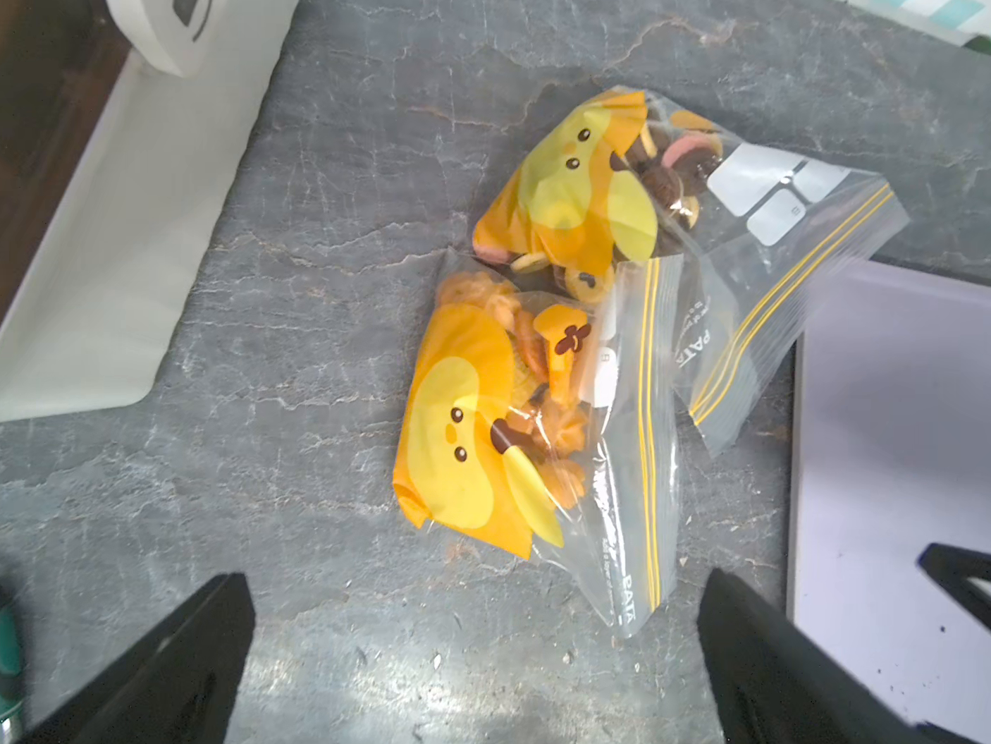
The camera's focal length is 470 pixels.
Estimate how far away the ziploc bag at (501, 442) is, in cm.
25.6
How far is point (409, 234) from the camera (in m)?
0.307
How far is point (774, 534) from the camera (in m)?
0.318
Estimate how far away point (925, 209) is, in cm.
37.0
